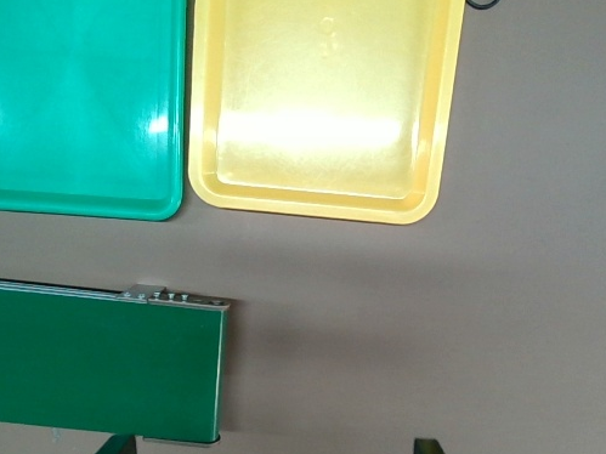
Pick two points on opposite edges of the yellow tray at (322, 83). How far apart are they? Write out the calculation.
Physical size ≈ 26.4 cm
Edges: (192, 93), (449, 105)
Size in the image = √((449 − 192)² + (105 − 93)²) = 257 px
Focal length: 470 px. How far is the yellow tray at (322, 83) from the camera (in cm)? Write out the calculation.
Distance = focal length × physical size / size in the image = 470 × 26.4 / 257 = 48.3 cm
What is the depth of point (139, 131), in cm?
51.2
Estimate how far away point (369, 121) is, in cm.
50.9
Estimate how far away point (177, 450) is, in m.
0.59
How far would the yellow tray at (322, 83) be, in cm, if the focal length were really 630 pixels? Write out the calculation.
Distance = focal length × physical size / size in the image = 630 × 26.4 / 257 = 64.7 cm
